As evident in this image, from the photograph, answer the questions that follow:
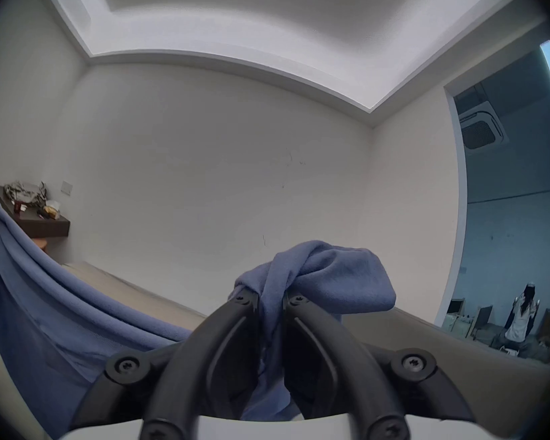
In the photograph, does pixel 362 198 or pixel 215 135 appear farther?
pixel 362 198

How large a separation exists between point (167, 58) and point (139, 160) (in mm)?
988

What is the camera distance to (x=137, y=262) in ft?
3.647

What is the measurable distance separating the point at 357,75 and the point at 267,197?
54.28 inches

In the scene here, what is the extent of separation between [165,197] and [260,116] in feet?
2.989

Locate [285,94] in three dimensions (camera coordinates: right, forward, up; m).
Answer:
(0.097, 1.348, 1.028)

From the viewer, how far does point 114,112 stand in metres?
1.067

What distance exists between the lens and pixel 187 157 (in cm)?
119.8

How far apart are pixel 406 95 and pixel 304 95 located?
0.830 metres

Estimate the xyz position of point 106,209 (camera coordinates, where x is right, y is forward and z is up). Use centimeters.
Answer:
(-127.2, 106.7, 6.2)

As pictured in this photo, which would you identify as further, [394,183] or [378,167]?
[378,167]

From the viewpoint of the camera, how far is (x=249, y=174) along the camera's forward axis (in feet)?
4.184

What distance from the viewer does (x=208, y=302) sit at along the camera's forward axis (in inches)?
47.30

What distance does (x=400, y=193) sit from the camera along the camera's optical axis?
1.045 m

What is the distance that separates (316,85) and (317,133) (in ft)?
1.326

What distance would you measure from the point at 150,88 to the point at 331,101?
1569 millimetres

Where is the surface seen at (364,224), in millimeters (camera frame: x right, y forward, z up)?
(680, 1352, -39)

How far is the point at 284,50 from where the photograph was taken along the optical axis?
1.214 m

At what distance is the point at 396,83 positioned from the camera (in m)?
1.058

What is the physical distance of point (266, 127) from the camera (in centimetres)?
130.8
